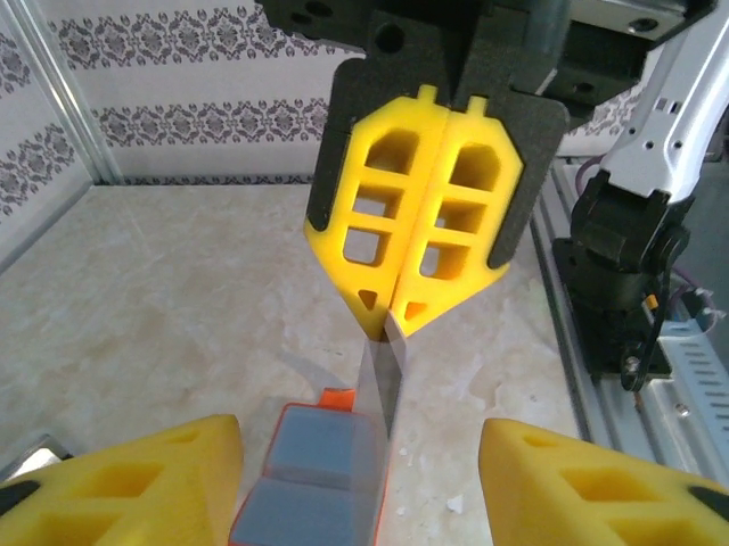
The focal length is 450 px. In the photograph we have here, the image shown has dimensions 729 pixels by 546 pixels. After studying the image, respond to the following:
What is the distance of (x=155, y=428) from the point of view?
0.411 meters

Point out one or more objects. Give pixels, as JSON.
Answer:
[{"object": "thin pale credit card", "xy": [381, 381]}]

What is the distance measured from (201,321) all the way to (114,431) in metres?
0.142

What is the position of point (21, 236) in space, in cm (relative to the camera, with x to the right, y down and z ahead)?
(-50.7, -6.2, 66.9)

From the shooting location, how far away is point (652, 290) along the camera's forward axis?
1.410ft

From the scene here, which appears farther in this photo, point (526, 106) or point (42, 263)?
point (42, 263)

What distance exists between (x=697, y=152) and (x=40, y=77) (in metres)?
0.864

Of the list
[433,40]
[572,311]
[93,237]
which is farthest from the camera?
[93,237]

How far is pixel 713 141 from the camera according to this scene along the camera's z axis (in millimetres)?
598

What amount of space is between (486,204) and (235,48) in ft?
2.210

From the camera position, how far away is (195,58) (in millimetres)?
675

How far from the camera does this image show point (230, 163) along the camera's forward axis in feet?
2.602

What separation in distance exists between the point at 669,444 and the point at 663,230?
0.569 feet

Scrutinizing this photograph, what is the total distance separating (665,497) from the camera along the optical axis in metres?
0.061

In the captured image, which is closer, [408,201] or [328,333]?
[408,201]

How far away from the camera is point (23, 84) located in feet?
2.209

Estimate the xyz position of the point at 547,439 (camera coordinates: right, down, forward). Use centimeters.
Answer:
(3.4, 2.9, 7.9)

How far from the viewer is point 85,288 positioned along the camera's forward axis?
1.868ft
